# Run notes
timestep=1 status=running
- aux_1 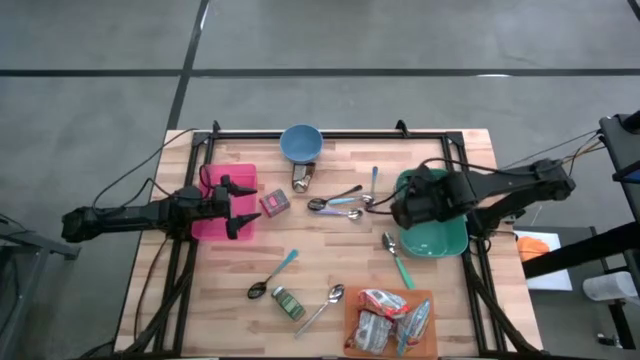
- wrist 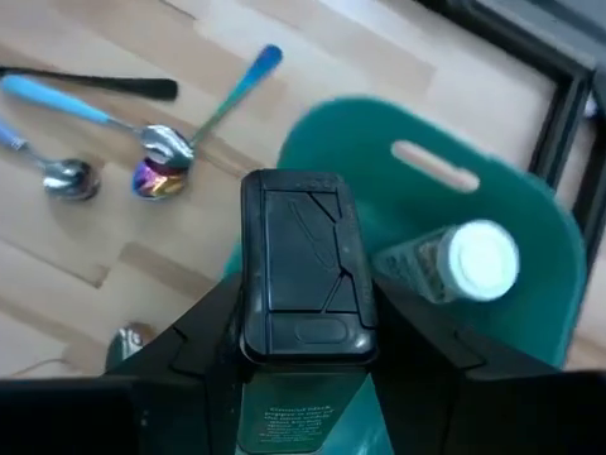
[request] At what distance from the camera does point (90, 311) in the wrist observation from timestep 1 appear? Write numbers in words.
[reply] two hundred eighty-nine millimetres
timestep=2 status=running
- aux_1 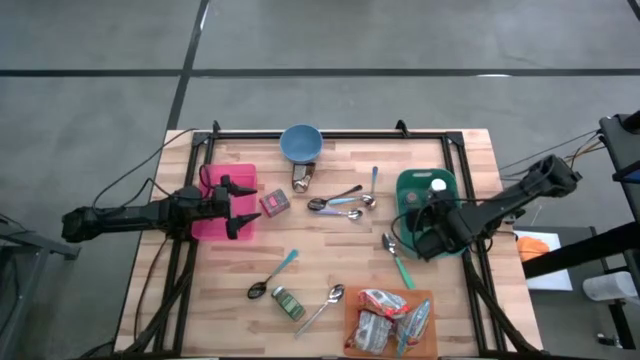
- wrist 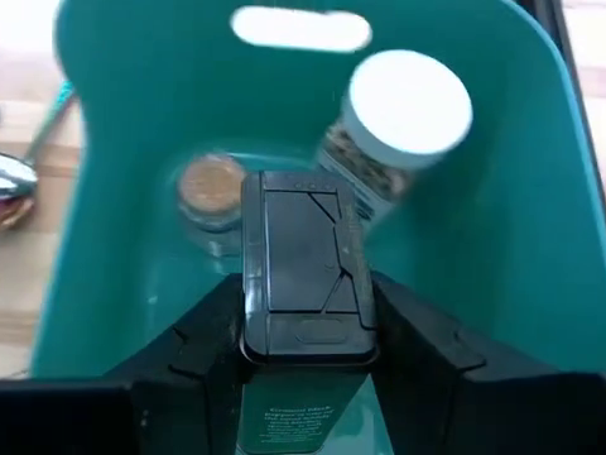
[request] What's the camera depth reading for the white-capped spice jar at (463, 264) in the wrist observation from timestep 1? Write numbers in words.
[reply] two hundred thirty-nine millimetres
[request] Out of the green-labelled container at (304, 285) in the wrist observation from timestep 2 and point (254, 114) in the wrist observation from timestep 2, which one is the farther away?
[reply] point (254, 114) in the wrist observation from timestep 2
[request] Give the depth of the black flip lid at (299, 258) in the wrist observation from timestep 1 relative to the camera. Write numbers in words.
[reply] ninety-two millimetres
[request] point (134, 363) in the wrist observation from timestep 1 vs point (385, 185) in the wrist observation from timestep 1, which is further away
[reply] point (385, 185) in the wrist observation from timestep 1
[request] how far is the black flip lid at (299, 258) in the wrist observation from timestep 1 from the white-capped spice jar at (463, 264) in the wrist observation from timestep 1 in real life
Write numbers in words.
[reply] one hundred seventy-three millimetres
